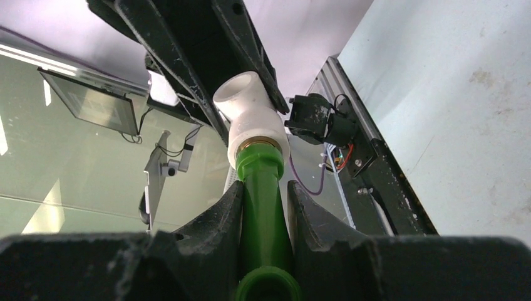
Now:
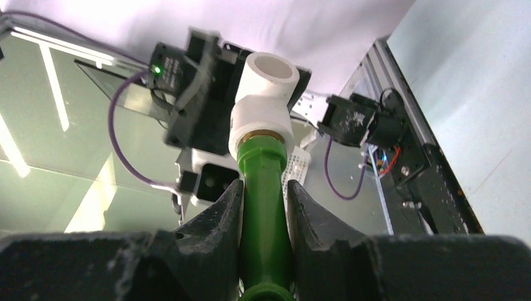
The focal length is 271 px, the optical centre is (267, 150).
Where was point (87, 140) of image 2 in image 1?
[37, 159]
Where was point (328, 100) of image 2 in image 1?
[292, 100]
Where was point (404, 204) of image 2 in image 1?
[359, 191]
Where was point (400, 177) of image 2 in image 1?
[354, 169]
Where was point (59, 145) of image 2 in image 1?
[2, 165]
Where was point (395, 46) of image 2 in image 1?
[344, 62]
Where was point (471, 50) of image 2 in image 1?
[402, 62]
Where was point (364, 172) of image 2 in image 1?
[324, 169]
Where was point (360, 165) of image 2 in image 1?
[320, 165]
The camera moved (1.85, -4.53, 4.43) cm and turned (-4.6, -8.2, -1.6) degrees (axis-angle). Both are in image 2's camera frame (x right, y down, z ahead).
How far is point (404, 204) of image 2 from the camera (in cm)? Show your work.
Match in image 1: (359, 191)
Lens distortion: small
With the camera's turn undone = (359, 191) rotated by (4.6, 8.2, 1.6) degrees = (403, 174)
Parallax in y = 174 − 204 = -30 px
Pixels from centre = 174 − 150 = 24 px
Depth = (focal length × move down − pixels from centre × move ahead) / parallax = (271 × (-4.53) − 24 × 4.43) / (-30) = (-1227.63 − 106.32) / (-30) = -1333.95 / (-30) = 44.5 cm
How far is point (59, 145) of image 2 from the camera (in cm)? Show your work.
Match in image 1: (2, 165)
Lens distortion: small
With the camera's turn undone = (2, 165) rotated by (4.6, 8.2, 1.6) degrees = (69, 137)
Parallax in x = 69 − 59 = 10 px
Pixels from centre = 69 − 267 = -198 px
Depth = (focal length × move right − pixels from centre × move ahead) / parallax = (271 × 1.85 − (-198) × 4.43) / 10 = (501.35 − (-877.14)) / 10 = 1378.49 / 10 = 137.8 cm
